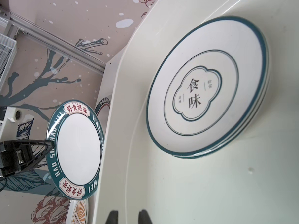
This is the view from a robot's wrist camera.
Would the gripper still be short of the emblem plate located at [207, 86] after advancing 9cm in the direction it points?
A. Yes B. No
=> A.
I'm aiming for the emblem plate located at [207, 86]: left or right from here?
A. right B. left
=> A.
